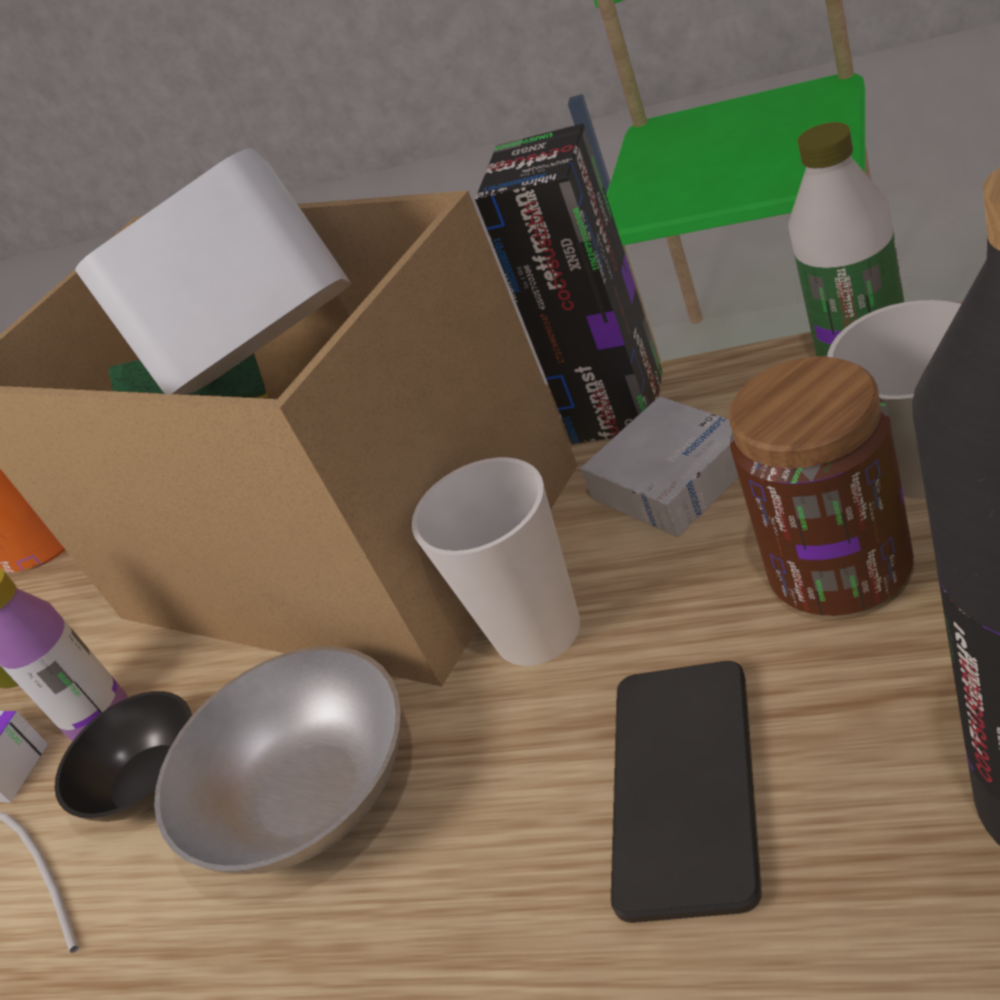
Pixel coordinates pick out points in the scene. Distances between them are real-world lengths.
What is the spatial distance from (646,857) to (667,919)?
1.24 inches

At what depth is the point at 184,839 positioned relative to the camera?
0.649 metres

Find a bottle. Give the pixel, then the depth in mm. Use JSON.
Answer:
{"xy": [841, 237], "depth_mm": 698}

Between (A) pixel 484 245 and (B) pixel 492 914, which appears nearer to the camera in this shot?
(B) pixel 492 914

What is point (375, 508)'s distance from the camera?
647mm

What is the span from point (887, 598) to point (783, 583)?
0.182ft

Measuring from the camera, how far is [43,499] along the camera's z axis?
791 mm

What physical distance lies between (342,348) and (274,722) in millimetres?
246

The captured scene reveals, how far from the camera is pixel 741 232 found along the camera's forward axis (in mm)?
2719

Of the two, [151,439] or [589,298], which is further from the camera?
[589,298]

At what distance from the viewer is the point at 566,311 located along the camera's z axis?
0.769 m

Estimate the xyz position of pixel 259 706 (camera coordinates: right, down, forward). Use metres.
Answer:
(-0.147, 0.127, 0.720)

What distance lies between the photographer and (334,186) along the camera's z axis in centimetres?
378.7

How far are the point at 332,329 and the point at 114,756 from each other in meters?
0.324

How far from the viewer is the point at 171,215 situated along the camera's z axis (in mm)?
656

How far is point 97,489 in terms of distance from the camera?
74.1 cm

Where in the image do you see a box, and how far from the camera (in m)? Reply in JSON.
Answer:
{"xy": [664, 466], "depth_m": 0.748}

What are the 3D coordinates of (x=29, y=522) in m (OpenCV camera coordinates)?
(-0.378, 0.018, 0.945)

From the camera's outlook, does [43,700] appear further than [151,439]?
Yes
